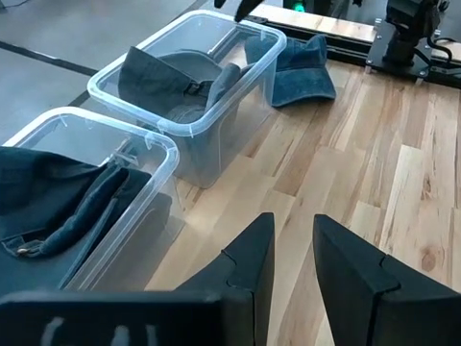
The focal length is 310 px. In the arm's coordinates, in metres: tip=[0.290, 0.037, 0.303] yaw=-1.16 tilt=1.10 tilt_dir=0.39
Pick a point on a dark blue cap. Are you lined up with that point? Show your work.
Dark blue cap: at (57, 192)
Spot straight below the gripper: below the picture
Error right in the picture ≈ -0.253 m
Error up in the picture ≈ 0.168 m
Picture right, in the arm's axes = (cos(yaw), sin(yaw)) = (cos(-1.16), sin(-1.16)) = (0.399, -0.917)
Picture up, in the arm's axes = (-sin(yaw), cos(yaw)) = (0.917, 0.399)
Move = error right · picture right + error up · picture up = -0.253 · (0.399, -0.917) + 0.168 · (0.917, 0.399) = (0.053, 0.299) m
New position = tip + move = (0.290, 0.037) + (0.053, 0.299) = (0.343, 0.336) m
Length of the move = √(0.053² + 0.299²) = 0.304 m
Lined up (within 0.02 m)? 0.304 ≥ 0.02, so no
